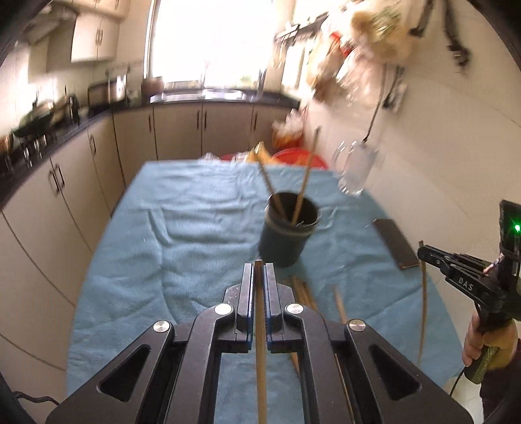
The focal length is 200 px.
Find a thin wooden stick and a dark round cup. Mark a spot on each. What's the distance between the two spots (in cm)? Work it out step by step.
Thin wooden stick: at (279, 206), depth ≈ 30.3 cm
Dark round cup: at (283, 240), depth ≈ 29.0 cm
Gap in the image plane ≈ 5.0 cm
Depth gap = 30.3 - 29.0 = 1.3 cm
Straight-line distance = sqrt(gap in the image plane^2 + depth gap^2) = sqrt(5.0^2 + 1.3^2) = 5.2 cm
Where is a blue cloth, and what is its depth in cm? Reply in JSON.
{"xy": [181, 234], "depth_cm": 35.1}
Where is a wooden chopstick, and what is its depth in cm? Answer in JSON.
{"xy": [422, 264], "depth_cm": 20.6}
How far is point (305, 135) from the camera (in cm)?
127.6
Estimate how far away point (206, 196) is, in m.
0.451
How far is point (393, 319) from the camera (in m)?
0.261
